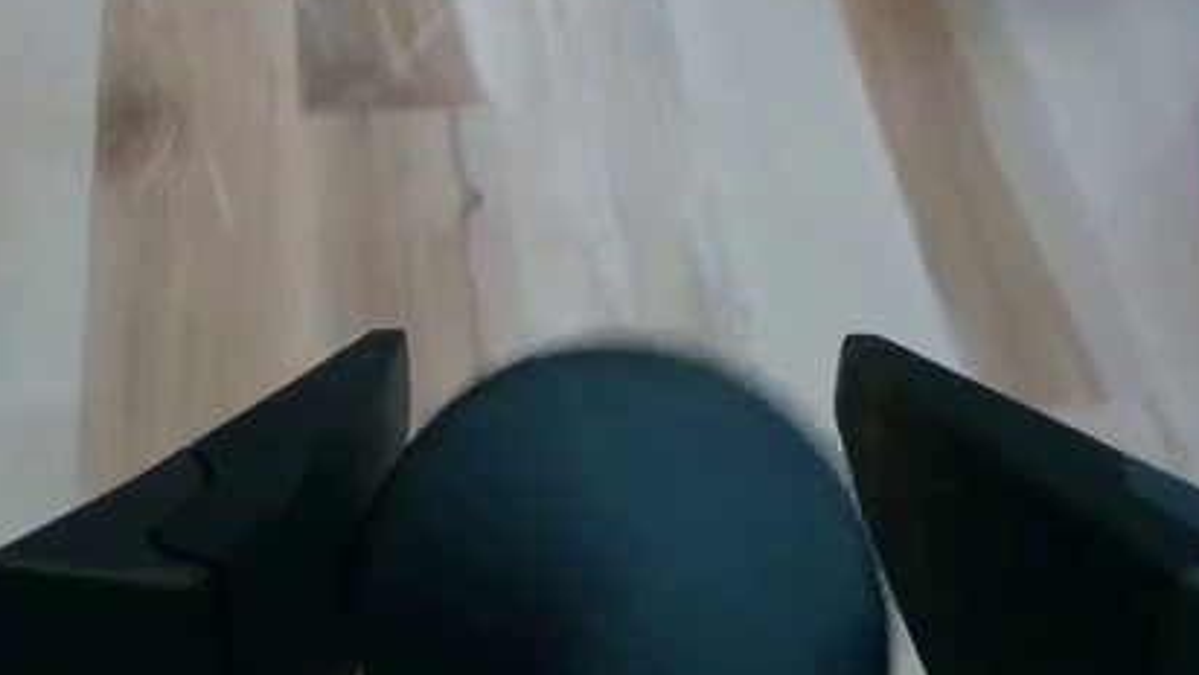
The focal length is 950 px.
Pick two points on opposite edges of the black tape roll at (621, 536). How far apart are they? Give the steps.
Physical size: about 4.3 cm
Opposite edges: (371, 538), (868, 538)
Size in the image = 868 - 371 = 497 px
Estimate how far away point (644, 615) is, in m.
0.071
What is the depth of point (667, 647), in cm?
7.0
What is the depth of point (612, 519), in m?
0.075
